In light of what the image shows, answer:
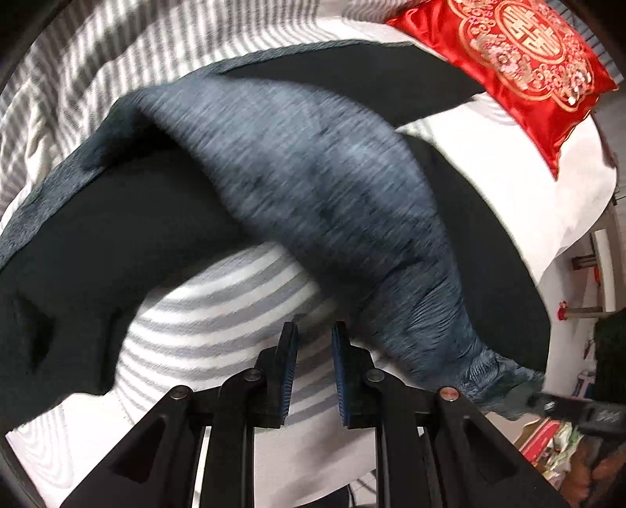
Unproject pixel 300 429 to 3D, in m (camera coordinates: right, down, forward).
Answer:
(-0.006, 0.090, 0.110)

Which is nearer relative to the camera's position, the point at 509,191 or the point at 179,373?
the point at 179,373

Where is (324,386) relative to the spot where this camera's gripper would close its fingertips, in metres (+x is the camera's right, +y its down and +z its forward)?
(0.007, 0.029, -0.015)

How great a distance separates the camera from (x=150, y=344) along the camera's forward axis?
109mm

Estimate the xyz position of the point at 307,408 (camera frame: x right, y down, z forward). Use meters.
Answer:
(-0.002, 0.077, 0.113)

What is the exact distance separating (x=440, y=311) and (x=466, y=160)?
0.469 ft

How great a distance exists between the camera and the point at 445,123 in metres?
0.17

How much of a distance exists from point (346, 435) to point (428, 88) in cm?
30.1

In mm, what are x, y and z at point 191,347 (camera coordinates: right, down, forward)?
(-65, 44, 112)

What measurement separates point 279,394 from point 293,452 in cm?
7.5

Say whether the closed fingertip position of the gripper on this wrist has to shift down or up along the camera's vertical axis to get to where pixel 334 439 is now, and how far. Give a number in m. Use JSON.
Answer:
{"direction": "down", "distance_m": 0.064}

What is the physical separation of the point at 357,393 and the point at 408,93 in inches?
9.24

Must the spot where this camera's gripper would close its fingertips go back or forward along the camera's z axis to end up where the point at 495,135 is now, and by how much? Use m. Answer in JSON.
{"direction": "forward", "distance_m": 0.050}

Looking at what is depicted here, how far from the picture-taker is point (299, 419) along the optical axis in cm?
11.1

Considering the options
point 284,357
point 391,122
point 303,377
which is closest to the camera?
point 284,357

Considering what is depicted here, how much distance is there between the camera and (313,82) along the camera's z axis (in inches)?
5.98

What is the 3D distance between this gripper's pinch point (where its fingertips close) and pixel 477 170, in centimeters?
18.8

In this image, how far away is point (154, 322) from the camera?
11.1cm

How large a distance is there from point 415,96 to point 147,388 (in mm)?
309

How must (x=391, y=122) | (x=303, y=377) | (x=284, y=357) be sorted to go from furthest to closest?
1. (x=391, y=122)
2. (x=303, y=377)
3. (x=284, y=357)

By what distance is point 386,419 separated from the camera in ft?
0.18

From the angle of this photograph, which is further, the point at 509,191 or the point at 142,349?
the point at 509,191

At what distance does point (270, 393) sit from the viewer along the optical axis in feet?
0.23

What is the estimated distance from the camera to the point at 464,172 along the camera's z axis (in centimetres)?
15.7

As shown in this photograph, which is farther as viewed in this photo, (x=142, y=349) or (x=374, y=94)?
(x=374, y=94)

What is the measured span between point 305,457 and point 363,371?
8.2 cm

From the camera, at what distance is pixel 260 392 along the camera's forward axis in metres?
0.07
